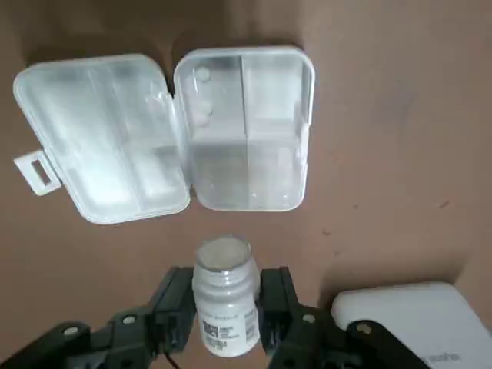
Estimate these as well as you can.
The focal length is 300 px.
If you pan a magnifier upward starting at the photo's bottom edge, which of the medicine bottle at (223,300) or the lid does it pass over first?
the medicine bottle
Suppose both were swapped for identical balls at the same spots. Which ball would appear tinier, the medicine bottle at (223,300) or the lid?
the lid
If this photo were rotated 180 degrees, which side would the lid be on, right or left?
right
Cropping steadily from the right border, which object starts losing pixels first: the lid or the medicine bottle at (223,300)?
the medicine bottle
If this scene were split into depth-ordered layers for compositing, would the layer for the lid sit below the layer for the medicine bottle at (223,300)?
yes
If a level laser beam moves upward across the image from its bottom, which of the lid or the medicine bottle at (223,300) does it cross first?
the medicine bottle
